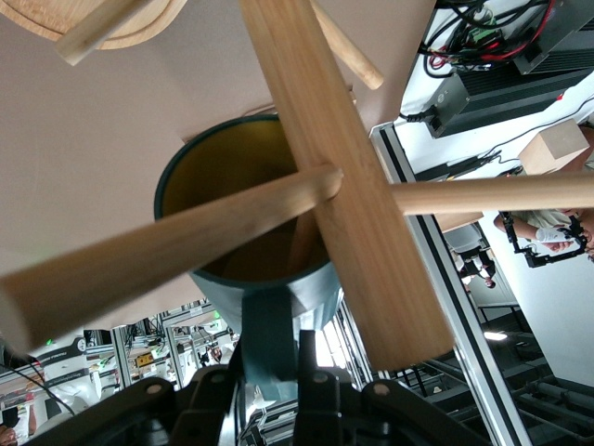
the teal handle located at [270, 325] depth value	12cm
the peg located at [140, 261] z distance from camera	6cm
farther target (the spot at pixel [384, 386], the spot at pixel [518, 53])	the spot at pixel [518, 53]
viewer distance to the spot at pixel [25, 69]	30cm
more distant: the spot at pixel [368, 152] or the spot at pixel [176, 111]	the spot at pixel [176, 111]
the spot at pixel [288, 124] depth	11cm
